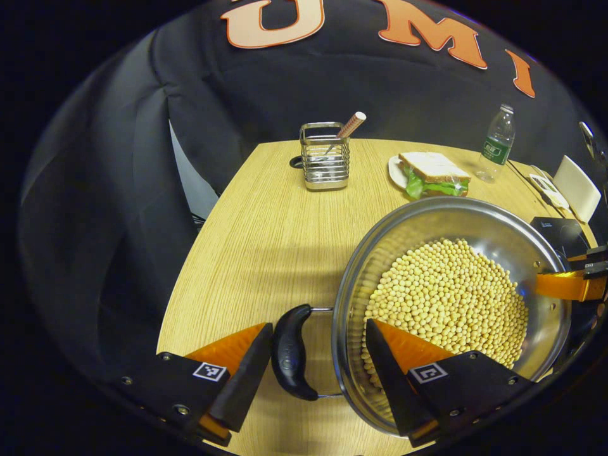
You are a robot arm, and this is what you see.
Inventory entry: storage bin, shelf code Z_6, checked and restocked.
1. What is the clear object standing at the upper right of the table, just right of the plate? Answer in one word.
Bottle
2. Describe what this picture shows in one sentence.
A gripper with black and orange fingers is at the black handle of a metal pot of yellowish beans on a wooden table, with a sandwich, a wire basket and a plastic bottle behind it.
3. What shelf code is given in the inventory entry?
Z_6
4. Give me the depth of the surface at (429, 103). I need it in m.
The surface at (429, 103) sits about 0.385 meters away.
